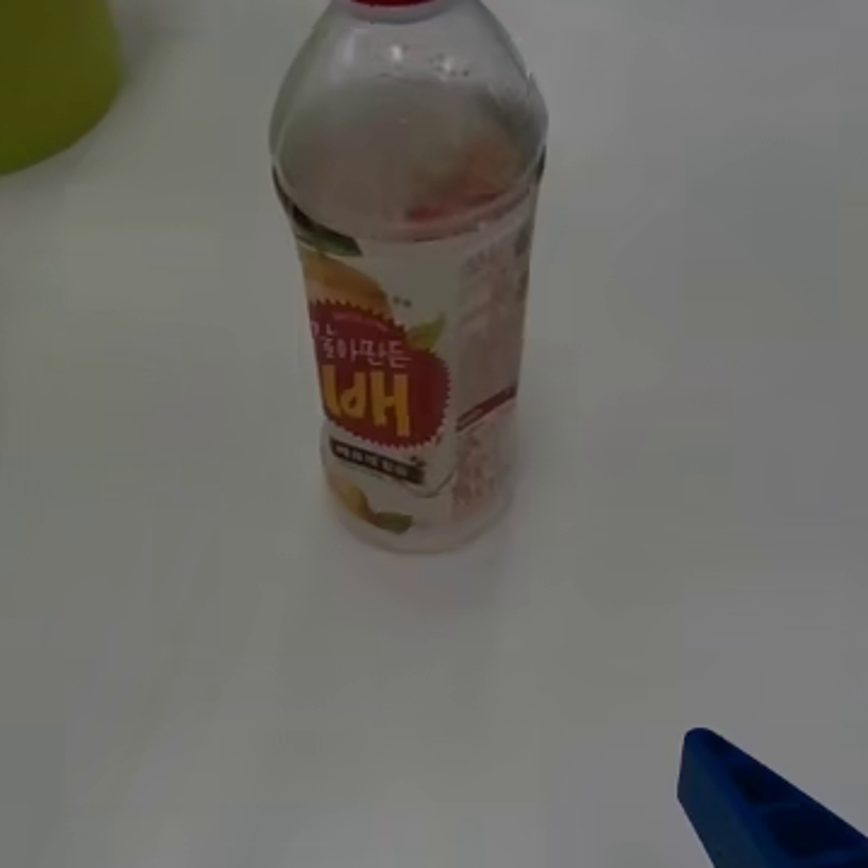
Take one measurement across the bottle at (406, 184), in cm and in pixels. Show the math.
True size ≈ 6.4 cm
Edge pixels: (274, 184), (540, 184)
Size in the image = 540 - 274 = 266 px
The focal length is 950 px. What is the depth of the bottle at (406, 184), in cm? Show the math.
Depth = focal length * true size / size in the image = 950 * 6.4 / 266 = 22.9 cm
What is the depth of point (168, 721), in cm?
30.7
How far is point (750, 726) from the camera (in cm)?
28.8
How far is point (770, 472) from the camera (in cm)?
33.7
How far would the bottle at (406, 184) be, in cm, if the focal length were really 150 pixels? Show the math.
Depth = focal length * true size / size in the image = 150 * 6.4 / 266 = 3.6 cm
